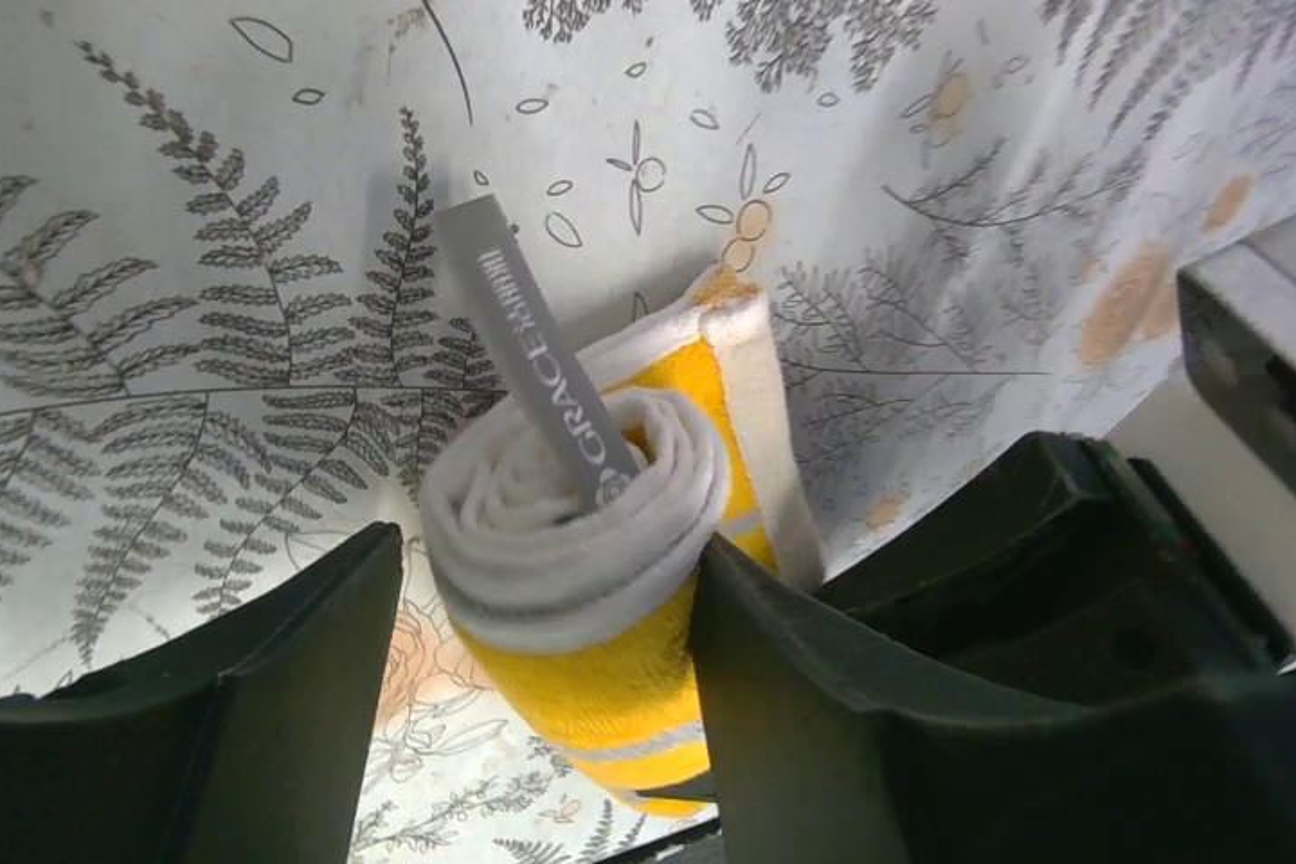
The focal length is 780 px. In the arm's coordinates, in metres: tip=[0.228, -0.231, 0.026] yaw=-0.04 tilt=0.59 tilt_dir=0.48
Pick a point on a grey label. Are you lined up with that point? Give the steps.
Grey label: at (535, 360)
Spot straight below the gripper: (486, 478)
Error right in the picture ≈ -0.003 m
Error up in the picture ≈ 0.041 m
Picture right, in the arm's axes = (cos(yaw), sin(yaw)) = (cos(-0.04), sin(-0.04)) = (0.999, -0.040)
Picture up, in the arm's axes = (-sin(yaw), cos(yaw)) = (0.040, 0.999)
Move = error right × picture right + error up × picture up = -0.003 × (0.999, -0.040) + 0.041 × (0.040, 0.999) = (-0.001, 0.041) m
Goal = tip + move = (0.228, -0.231) + (-0.001, 0.041) = (0.227, -0.190) m
Distance to move = √((-0.001)² + 0.041²) = 0.041 m
Lined up (within 0.02 m)? 0.041 ≥ 0.02, so no
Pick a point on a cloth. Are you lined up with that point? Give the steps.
Cloth: at (567, 584)
Spot straight below the gripper: (486, 478)
Error right in the picture ≈ -0.009 m (measured parallel to the ground, though from here the point appears right of the landing spot)
Error up in the picture ≈ 0.013 m (measured parallel to the ground, though from here the point appears below the landing spot)
Picture right, in the arm's axes = (cos(yaw), sin(yaw)) = (cos(-0.04), sin(-0.04)) = (0.999, -0.040)
Picture up, in the arm's axes = (-sin(yaw), cos(yaw)) = (0.040, 0.999)
Move = error right × picture right + error up × picture up = -0.009 × (0.999, -0.040) + 0.013 × (0.040, 0.999) = (-0.008, 0.013) m
Goal = tip + move = (0.228, -0.231) + (-0.008, 0.013) = (0.220, -0.218) m
Distance to move = √((-0.008)² + 0.013²) = 0.015 m
Lined up (within 0.02 m)? 0.015 < 0.02, so yes
